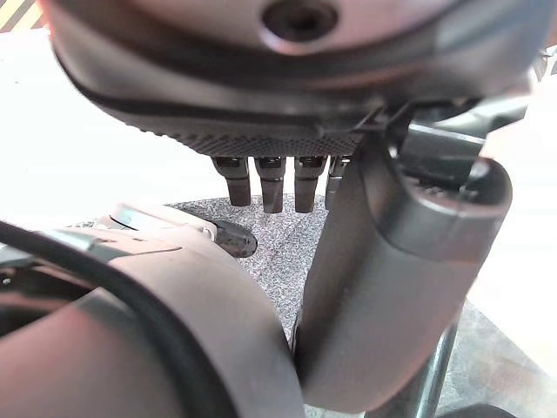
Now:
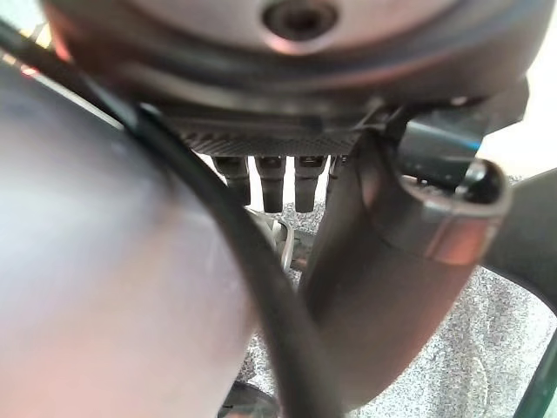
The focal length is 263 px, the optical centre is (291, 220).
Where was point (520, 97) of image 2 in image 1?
on the gripper
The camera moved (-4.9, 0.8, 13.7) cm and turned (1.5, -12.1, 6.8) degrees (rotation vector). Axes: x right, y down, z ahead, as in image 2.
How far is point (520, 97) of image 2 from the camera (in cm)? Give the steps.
Same point in image 1: it moves with the camera, so can't triangulate
Estimated depth ~ 5.3 cm
